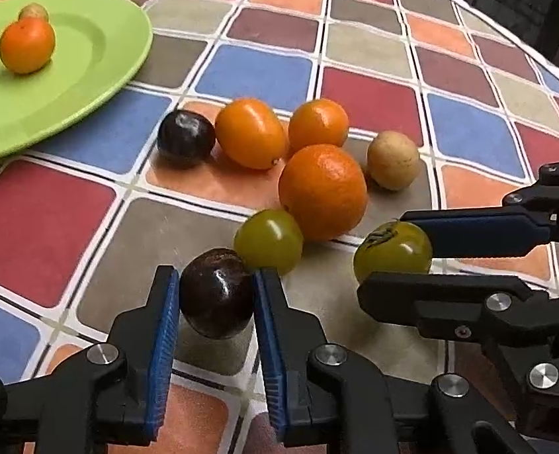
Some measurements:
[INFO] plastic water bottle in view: no
[INFO] dark purple plum (x, y): (218,301)
[INFO] far object the spot at (40,324) vs the spot at (68,170): the spot at (68,170)
[INFO] the spot at (330,132) camera distance: 19.5 centimeters
